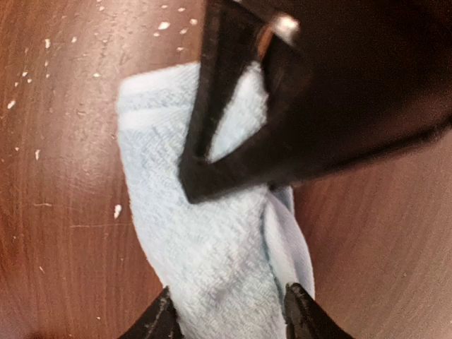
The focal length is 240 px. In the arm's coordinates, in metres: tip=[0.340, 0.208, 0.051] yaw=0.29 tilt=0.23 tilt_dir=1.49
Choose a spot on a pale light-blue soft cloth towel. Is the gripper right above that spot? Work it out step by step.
Pale light-blue soft cloth towel: pixel (227, 254)
Going straight down, the gripper lands at: (233, 296)
Offset right in the image: about -0.002 m
Offset up in the image: about 0.028 m
Image right, in the arm's axes = (cos(yaw), sin(yaw)) = (cos(0.29), sin(0.29)) = (0.958, 0.286)
Image up, in the arm's axes = (-sin(yaw), cos(yaw)) = (-0.286, 0.958)
Move = offset right * image right + offset up * image up = -0.002 * (0.958, 0.286) + 0.028 * (-0.286, 0.958) = (-0.010, 0.026) m
New position = tip + move = (0.340, 0.208) + (-0.010, 0.026) = (0.330, 0.234) m
Length of the move = sqrt((-0.010)^2 + 0.026^2) = 0.028 m
Lined up (within 0.02 m)? 0.028 >= 0.02, so no
